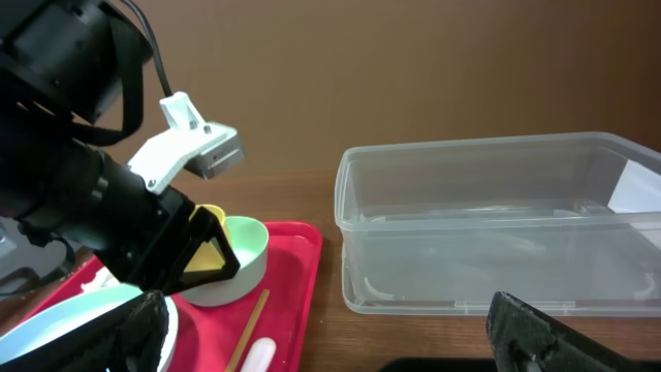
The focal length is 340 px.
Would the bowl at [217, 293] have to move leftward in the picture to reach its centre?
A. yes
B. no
B. no

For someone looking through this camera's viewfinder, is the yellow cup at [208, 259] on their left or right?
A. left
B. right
A. left

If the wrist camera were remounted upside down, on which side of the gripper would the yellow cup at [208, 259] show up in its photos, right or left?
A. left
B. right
B. right

